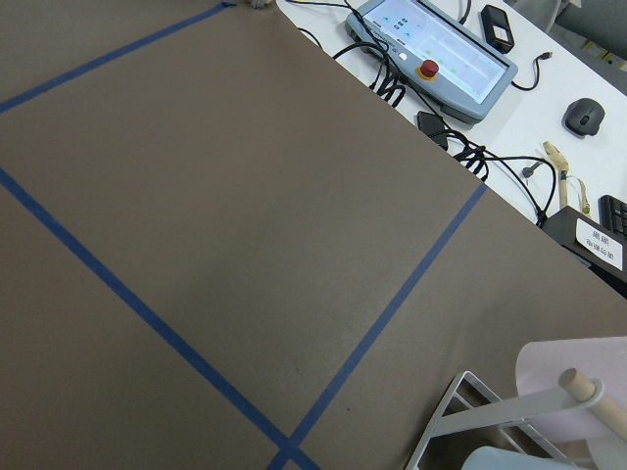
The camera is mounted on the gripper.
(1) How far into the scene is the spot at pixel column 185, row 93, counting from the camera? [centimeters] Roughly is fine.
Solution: 49 cm.
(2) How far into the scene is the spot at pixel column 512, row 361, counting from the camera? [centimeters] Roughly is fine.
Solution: 46 cm.
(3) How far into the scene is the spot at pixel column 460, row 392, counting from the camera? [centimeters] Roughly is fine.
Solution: 42 cm.
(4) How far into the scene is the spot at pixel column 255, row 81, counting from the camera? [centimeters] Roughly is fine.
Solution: 54 cm.
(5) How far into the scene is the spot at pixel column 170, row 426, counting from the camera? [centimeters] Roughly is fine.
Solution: 34 cm.
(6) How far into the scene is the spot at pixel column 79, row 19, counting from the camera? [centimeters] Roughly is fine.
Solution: 50 cm.
